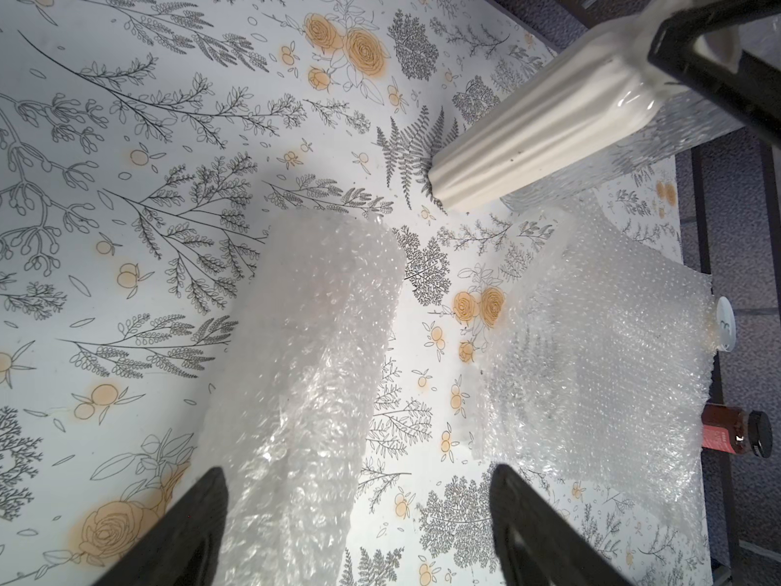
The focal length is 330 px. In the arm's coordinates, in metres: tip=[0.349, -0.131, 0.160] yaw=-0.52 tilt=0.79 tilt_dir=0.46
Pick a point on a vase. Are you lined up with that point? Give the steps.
Vase: at (537, 132)
Spot straight below the gripper: (282, 431)
Offset right in the image ≈ 0.142 m
Offset up in the image ≈ 0.160 m
Image right, in the arm's axes = (cos(yaw), sin(yaw)) = (cos(-0.52), sin(-0.52)) = (0.868, -0.497)
Image up, in the arm's axes = (-sin(yaw), cos(yaw)) = (0.497, 0.868)
Move = offset right · image right + offset up · image up = 0.142 · (0.868, -0.497) + 0.160 · (0.497, 0.868) = (0.203, 0.068) m
New position = tip + move = (0.349, -0.131) + (0.203, 0.068) = (0.552, -0.063) m
Distance to move = √(0.203² + 0.068²) = 0.214 m
Lined up (within 0.02 m)? 0.214 ≥ 0.02, so no
